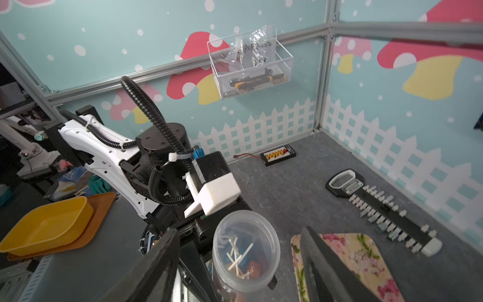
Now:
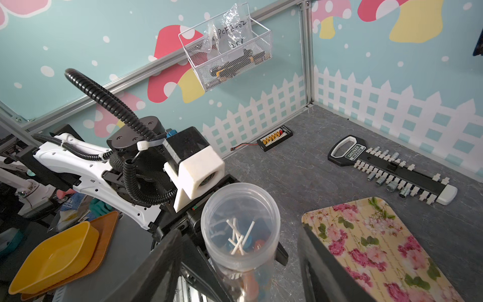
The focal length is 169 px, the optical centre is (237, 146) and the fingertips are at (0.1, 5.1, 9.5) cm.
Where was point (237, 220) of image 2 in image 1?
[238, 239]
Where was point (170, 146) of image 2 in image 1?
[198, 166]
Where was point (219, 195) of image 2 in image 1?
[231, 218]
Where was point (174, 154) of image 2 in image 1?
[201, 174]
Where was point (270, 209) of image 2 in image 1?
[272, 242]
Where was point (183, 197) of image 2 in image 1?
[196, 208]
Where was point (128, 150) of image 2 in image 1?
[156, 152]
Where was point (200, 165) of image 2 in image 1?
[221, 189]
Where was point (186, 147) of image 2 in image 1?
[211, 170]
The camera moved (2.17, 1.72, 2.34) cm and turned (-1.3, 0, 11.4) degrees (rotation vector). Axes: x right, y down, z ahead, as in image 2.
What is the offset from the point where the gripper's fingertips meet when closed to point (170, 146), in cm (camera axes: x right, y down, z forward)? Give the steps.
Same point in image 1: (198, 166)
Lens distortion: small
Corrected for the turn = (198, 166) rotated by (1.3, 0, -11.4) degrees = (202, 169)
Disparity in x = 202 - 170 = 32 px
Pixels from centre = 202 - 237 = -35 px
Depth = (focal length × move right - pixels from centre × move ahead) / disparity = (169 × 2.17 - (-35) × 2.34) / 32 = (366.73 - (-81.9)) / 32 = 448.63 / 32 = 14.0 cm
Right of the camera = (x - centre x) × depth / focal length = (170 - 237) × 14.0 / 169 = -5.6 cm
Down from the camera = (y - centre y) × depth / focal length = (146 - 146) × 14.0 / 169 = 0.0 cm
Offset = (right, down, depth) - fingertips = (-5.6, 0.0, 14.0) - (0.1, 5.1, 9.5) = (-5.7, -5.1, 4.5) cm
Between the fingers? no
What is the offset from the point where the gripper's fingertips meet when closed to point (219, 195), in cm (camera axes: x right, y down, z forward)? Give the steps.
Same point in image 1: (231, 218)
Lens distortion: small
Corrected for the turn = (231, 218) rotated by (1.3, 0, -11.4) degrees = (245, 213)
Disparity in x = 245 - 219 = 26 px
Pixels from centre = 245 - 237 = 8 px
Depth = (focal length × move right - pixels from centre × move ahead) / disparity = (169 × 2.17 - 8 × 2.34) / 26 = (366.73 - 18.72) / 26 = 348.01 / 26 = 13.4 cm
Right of the camera ≈ -1.4 cm
Down from the camera ≈ 3.6 cm
Offset = (right, down, depth) - fingertips = (-1.4, 3.6, 13.4) - (0.1, 5.1, 9.5) = (-1.5, -1.5, 3.9) cm
Between the fingers? no
